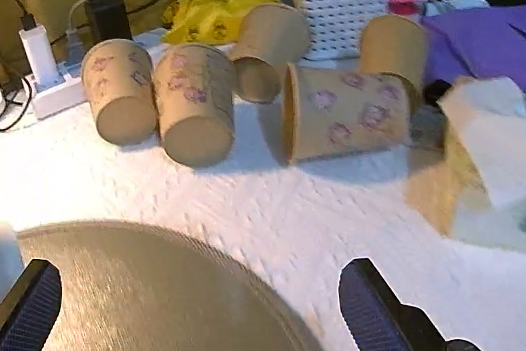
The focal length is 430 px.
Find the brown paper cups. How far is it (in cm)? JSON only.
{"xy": [191, 102], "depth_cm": 30.2}
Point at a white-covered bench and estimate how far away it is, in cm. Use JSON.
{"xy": [275, 206], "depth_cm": 28.1}
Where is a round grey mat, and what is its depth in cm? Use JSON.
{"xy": [177, 317], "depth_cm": 22.1}
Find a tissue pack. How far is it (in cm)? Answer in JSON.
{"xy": [509, 164], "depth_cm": 18.9}
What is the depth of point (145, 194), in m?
0.313
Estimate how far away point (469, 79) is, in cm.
26.4
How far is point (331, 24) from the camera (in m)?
0.410
